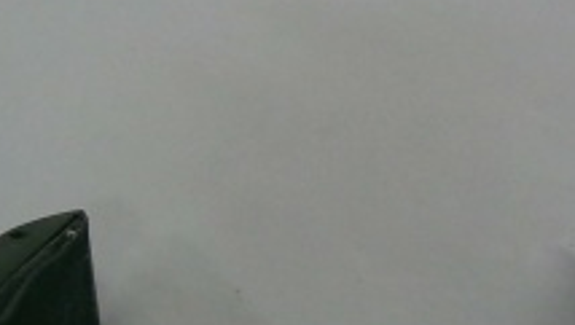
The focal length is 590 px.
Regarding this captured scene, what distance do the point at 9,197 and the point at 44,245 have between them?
0.145ft

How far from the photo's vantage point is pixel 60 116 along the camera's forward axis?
12.4 centimetres

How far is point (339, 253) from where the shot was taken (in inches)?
4.18

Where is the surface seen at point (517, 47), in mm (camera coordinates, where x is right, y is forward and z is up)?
(52, 131, 26)

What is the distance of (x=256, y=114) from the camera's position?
123 millimetres

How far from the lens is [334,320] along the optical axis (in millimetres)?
100

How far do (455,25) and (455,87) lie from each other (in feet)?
0.06

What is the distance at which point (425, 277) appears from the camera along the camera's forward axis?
103 millimetres

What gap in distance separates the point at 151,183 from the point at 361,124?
44 millimetres

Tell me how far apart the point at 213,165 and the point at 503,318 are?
6.1 cm

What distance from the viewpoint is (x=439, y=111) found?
12.2 cm

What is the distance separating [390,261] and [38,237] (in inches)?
2.32

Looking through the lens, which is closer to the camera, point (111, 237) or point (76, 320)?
point (76, 320)

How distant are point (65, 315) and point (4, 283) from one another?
0.040ft

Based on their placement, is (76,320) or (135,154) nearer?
(76,320)

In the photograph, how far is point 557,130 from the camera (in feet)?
0.39

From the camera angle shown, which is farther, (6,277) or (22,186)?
(22,186)

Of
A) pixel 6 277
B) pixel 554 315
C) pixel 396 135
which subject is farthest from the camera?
pixel 396 135

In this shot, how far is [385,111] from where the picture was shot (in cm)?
12.2

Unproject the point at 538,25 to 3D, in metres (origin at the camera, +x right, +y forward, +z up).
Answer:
(0.058, 0.134, 0.031)

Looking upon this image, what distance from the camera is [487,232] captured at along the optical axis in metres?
0.11

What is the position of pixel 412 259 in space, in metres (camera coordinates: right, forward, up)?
(0.023, 0.105, -0.018)

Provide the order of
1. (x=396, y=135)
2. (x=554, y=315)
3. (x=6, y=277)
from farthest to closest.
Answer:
(x=396, y=135)
(x=554, y=315)
(x=6, y=277)
